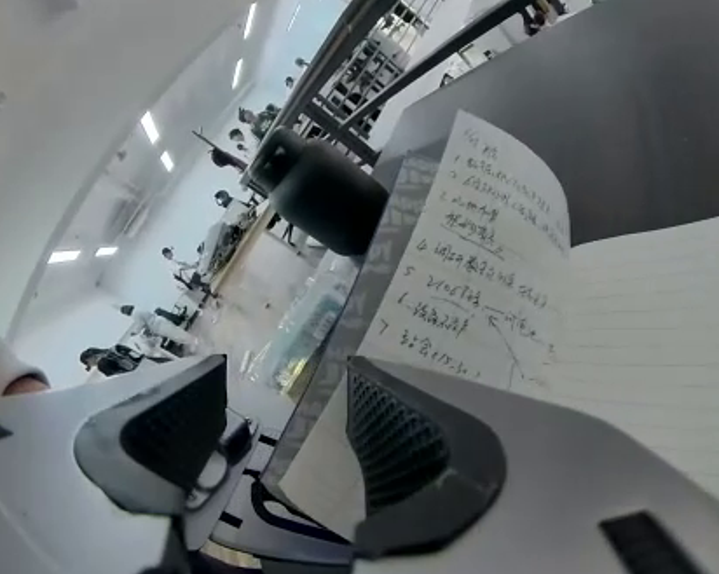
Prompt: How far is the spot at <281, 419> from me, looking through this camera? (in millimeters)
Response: 356 mm.

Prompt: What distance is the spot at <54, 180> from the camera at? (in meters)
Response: 1.148 m.

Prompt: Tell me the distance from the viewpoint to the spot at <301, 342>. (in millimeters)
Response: 349 mm.

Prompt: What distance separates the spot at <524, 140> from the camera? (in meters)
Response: 0.266 m.

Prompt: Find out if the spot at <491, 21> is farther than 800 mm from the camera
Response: No.

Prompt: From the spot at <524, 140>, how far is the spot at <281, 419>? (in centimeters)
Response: 46.8 cm.

